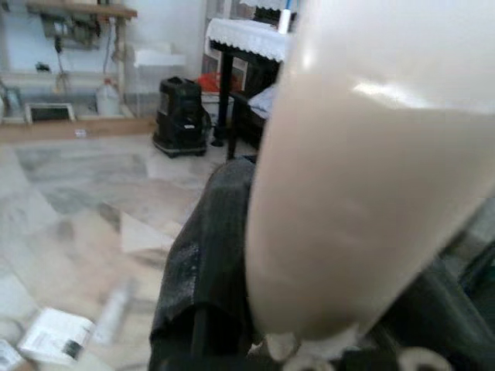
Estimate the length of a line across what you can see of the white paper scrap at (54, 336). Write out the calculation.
Physical size ≈ 14.7 cm
Opposite edges: (31, 324), (81, 350)
Size in the image = sqrt((81 - 31)^2 + (350 - 324)^2) = 56 px
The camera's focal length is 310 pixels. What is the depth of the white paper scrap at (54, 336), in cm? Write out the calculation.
Depth = focal length * physical size / size in the image = 310 * 14.7 / 56 = 81.4 cm
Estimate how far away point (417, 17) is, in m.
0.056
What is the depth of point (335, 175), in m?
0.065
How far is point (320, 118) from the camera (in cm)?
6.3
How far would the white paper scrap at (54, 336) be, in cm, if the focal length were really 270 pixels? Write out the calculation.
Depth = focal length * physical size / size in the image = 270 * 14.7 / 56 = 70.9 cm
